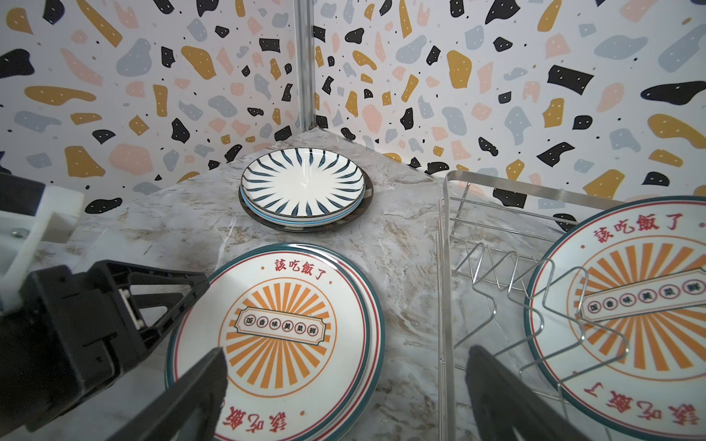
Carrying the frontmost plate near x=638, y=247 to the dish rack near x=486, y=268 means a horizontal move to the left in the frame.
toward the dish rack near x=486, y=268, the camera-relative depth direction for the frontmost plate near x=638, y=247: farther
